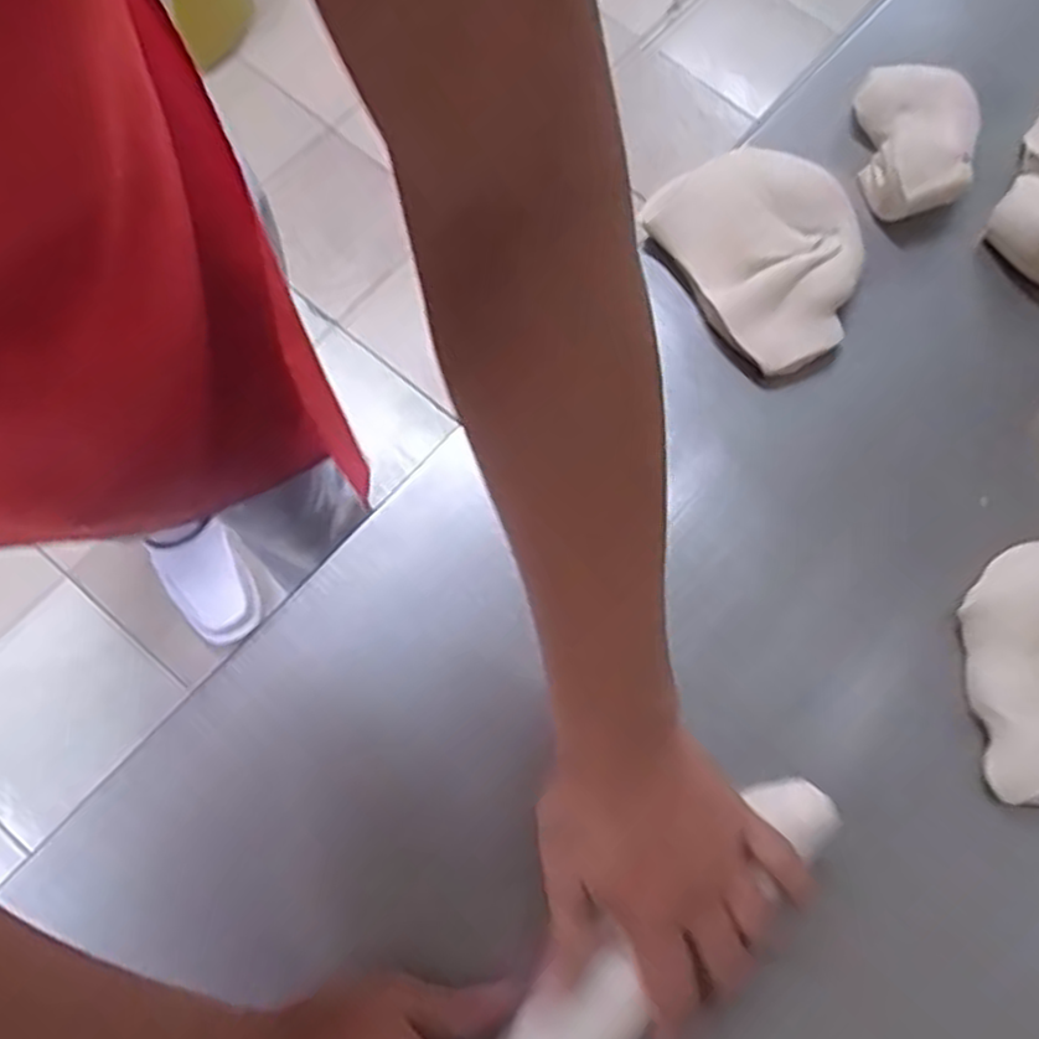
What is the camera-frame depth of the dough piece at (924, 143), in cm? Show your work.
Opposite edges: (903, 63), (903, 220)
Real size parallel to the image plane ≈ 11.9 cm
Size in pixels = 220 - 63 = 157 px
Focal length ≈ 870 px
Depth = focal length · real size / size in pixels = 870 · 11.9 / 157 = 65.9 cm
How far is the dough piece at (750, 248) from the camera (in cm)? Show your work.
Opposite edges: (703, 163), (838, 345)
Real size parallel to the image plane ≈ 16.2 cm
Size in pixels = √((838 - 703)² + (345 - 163)²) = 227 px
Depth = focal length · real size / size in pixels = 870 · 16.2 / 227 = 62.1 cm
